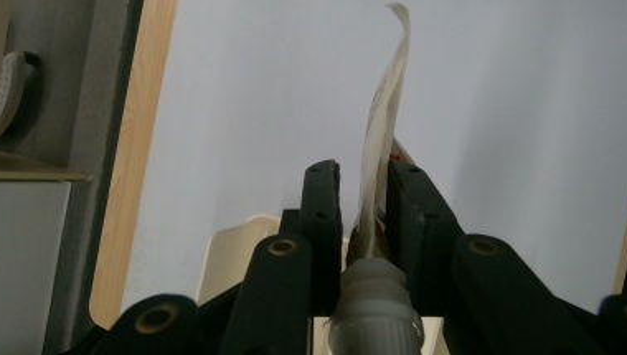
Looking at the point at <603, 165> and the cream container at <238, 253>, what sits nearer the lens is the point at <603, 165>.
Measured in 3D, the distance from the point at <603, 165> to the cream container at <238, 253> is 12.2 in.
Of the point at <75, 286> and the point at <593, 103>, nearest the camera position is the point at <593, 103>.
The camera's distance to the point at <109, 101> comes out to 54.2 in.
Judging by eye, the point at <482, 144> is 11.9 in from the camera.
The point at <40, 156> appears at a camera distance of 60.4 in.
